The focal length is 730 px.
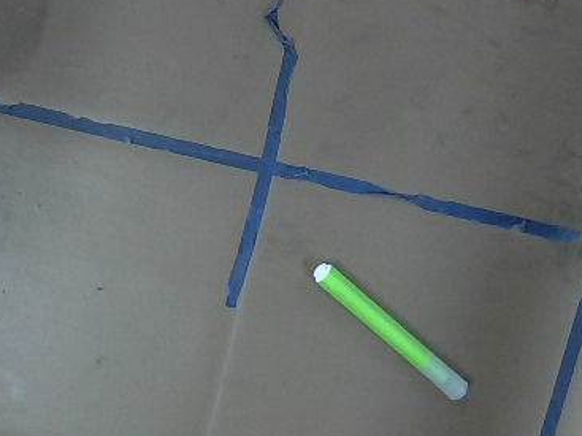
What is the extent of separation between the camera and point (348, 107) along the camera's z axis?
500 mm

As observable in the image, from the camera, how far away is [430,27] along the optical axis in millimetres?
496

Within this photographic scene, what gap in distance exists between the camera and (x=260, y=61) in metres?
0.49

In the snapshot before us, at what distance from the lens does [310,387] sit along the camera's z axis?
0.52 m

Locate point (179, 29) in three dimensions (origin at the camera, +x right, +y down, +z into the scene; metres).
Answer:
(-0.075, -0.127, 0.487)

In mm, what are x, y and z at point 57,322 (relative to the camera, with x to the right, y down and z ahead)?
(-164, 74, 507)

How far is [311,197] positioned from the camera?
506 mm

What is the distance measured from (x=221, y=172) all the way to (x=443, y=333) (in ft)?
0.63

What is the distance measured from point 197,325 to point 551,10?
32.1cm

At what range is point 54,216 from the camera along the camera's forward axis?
1.632 feet

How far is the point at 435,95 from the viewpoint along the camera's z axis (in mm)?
502

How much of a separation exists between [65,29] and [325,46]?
0.18 m

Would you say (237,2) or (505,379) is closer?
(237,2)

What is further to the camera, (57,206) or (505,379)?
(505,379)

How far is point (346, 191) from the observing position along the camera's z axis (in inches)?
19.96

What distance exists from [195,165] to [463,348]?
226mm

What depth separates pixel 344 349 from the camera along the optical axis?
520 millimetres

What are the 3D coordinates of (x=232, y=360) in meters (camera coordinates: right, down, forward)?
(-0.042, 0.100, 0.517)

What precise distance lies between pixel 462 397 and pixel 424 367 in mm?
39

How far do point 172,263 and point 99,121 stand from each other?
0.11m
